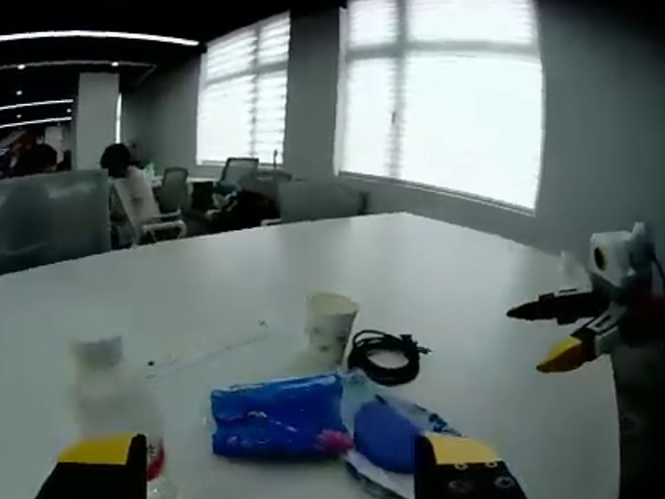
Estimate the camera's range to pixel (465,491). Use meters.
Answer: 0.066 m.
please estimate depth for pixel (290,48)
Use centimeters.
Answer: 288.8 cm.
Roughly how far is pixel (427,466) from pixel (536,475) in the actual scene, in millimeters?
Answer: 305 mm.
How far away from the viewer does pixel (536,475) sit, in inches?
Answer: 9.7 in.
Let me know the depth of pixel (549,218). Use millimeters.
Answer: 1769 mm.
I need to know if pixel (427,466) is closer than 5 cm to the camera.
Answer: Nope.
